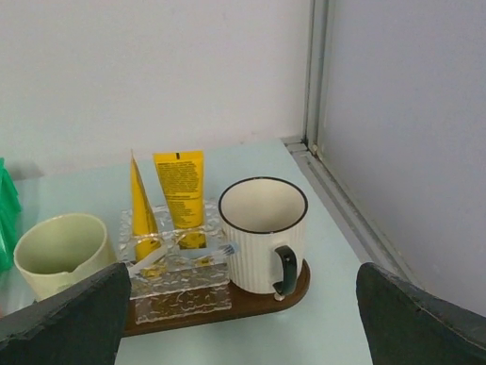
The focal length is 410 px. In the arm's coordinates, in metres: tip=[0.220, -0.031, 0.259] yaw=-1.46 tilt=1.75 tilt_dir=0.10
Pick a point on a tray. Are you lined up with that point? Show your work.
Tray: at (254, 303)
Where the gripper would land, going straight down: below the image
Gap right in the image ≈ -0.004 m
Gap up in the image ≈ 0.174 m
Image right, in the arm's axes = (cos(yaw), sin(yaw)) = (cos(-1.46), sin(-1.46)) = (0.111, -0.994)
Image up, in the arm's axes = (-sin(yaw), cos(yaw)) = (0.994, 0.111)
Move = gap right * image right + gap up * image up = -0.004 * (0.111, -0.994) + 0.174 * (0.994, 0.111) = (0.173, 0.023) m
New position = tip + move = (0.220, -0.031) + (0.173, 0.023) = (0.393, -0.008) m
Length of the move = sqrt(0.173^2 + 0.023^2) = 0.175 m
Lined up (within 0.02 m)? 0.175 >= 0.02, so no
